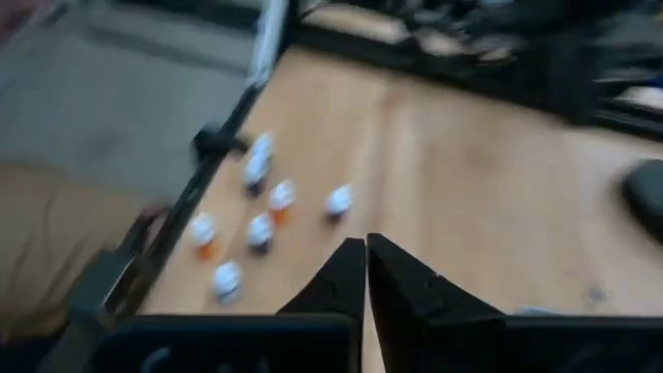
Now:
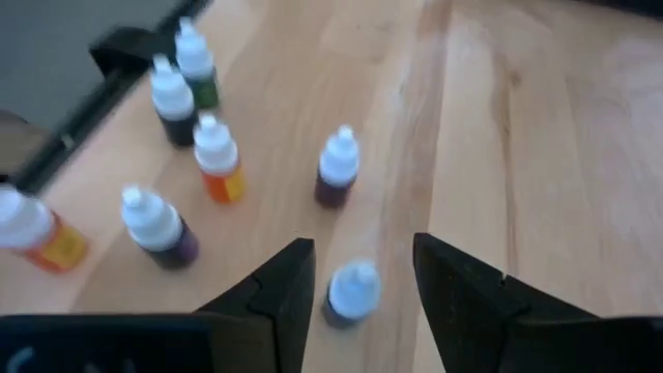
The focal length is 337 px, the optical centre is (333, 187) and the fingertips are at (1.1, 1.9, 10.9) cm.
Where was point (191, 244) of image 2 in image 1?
[269, 243]
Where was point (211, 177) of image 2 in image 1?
[274, 211]
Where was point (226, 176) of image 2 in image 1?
[283, 210]
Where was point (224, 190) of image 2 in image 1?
[282, 217]
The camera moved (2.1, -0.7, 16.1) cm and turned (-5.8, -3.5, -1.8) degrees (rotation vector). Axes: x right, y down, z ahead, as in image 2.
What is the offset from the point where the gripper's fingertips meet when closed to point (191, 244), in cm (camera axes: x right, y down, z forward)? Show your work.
In image 1: (269, 243)
Lens distortion: small
With the camera's turn undone = (269, 243) rotated by (5.8, 3.5, 1.8) degrees = (290, 206)
Disparity in x = 290 - 191 = 99 px
Pixels from centre = 290 - 333 = -43 px
Depth = (focal length × move right - pixels from centre × move ahead) / disparity = (337 × 2.1 - (-43) × 16.1) / 99 = (707.7 - (-692.3)) / 99 = 1400 / 99 = 14.1 cm
Right of the camera = (x - centre x) × depth / focal length = (191 - 333) × 14.1 / 337 = -5.9 cm
Down from the camera = (y - centre y) × depth / focal length = (244 - 187) × 14.1 / 337 = 2.4 cm
From the fingertips = (right, down, depth) - fingertips = (-5.9, 2.4, 14.1) - (1.1, 1.9, 10.9) = (-7.0, 0.5, 3.2) cm
Between the fingers? no
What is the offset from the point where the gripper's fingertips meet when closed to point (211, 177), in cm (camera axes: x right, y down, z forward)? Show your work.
In image 1: (274, 211)
Lens distortion: small
With the camera's turn undone = (274, 211) rotated by (5.8, 3.5, 1.8) degrees = (295, 175)
Disparity in x = 295 - 211 = 84 px
Pixels from centre = 295 - 333 = -38 px
Depth = (focal length × move right - pixels from centre × move ahead) / disparity = (337 × 2.1 - (-38) × 16.1) / 84 = (707.7 - (-611.8)) / 84 = 1319.5 / 84 = 15.7 cm
Right of the camera = (x - centre x) × depth / focal length = (211 - 333) × 15.7 / 337 = -5.7 cm
Down from the camera = (y - centre y) × depth / focal length = (177 - 187) × 15.7 / 337 = -0.5 cm
From the fingertips = (right, down, depth) - fingertips = (-5.7, -0.5, 15.7) - (1.1, 1.9, 10.9) = (-6.8, -2.4, 4.8) cm
Between the fingers? no
